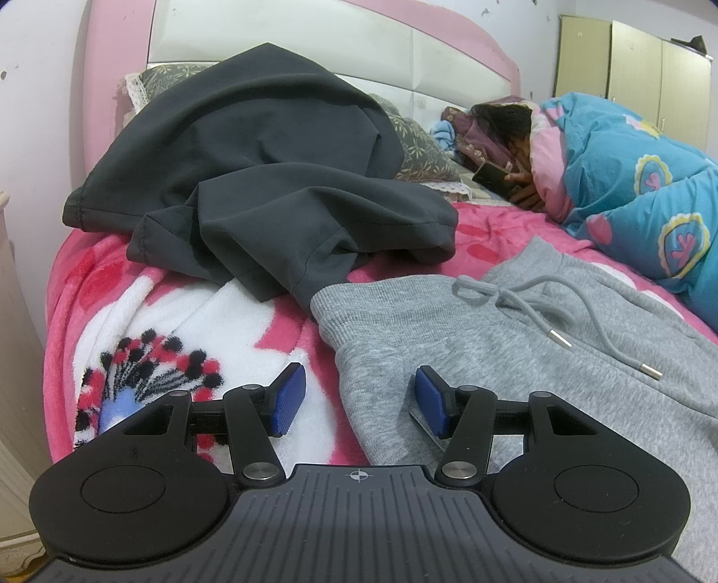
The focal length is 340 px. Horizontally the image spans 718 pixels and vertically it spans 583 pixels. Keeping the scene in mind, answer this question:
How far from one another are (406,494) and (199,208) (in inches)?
9.27

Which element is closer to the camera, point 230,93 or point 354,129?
point 230,93

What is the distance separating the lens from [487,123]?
796mm

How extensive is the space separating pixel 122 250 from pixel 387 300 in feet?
0.81

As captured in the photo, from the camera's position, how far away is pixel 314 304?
0.19 m

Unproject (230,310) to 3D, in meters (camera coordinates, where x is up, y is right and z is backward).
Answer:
(-0.011, -0.083, -0.201)

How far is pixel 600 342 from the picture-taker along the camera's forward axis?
202 mm

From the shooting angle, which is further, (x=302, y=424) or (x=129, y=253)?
(x=129, y=253)

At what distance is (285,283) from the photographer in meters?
0.21

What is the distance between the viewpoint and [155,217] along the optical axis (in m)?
0.21

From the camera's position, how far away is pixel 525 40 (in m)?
1.22

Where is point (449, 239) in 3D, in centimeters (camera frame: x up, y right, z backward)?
(4.6, 7.6, -27.7)

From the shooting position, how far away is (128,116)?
34.6 cm

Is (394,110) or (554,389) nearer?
(554,389)

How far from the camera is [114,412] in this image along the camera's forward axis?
130 millimetres

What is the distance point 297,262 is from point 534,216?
53.7 centimetres

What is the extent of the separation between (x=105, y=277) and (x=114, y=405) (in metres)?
0.14

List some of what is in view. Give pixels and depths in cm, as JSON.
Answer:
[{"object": "drawstring", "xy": [527, 309], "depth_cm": 21.5}, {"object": "dark garment", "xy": [251, 170], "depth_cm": 24.7}, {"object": "pink floral blanket", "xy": [112, 287], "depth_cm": 21.1}, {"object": "blue quilt", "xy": [637, 179], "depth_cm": 44.4}]
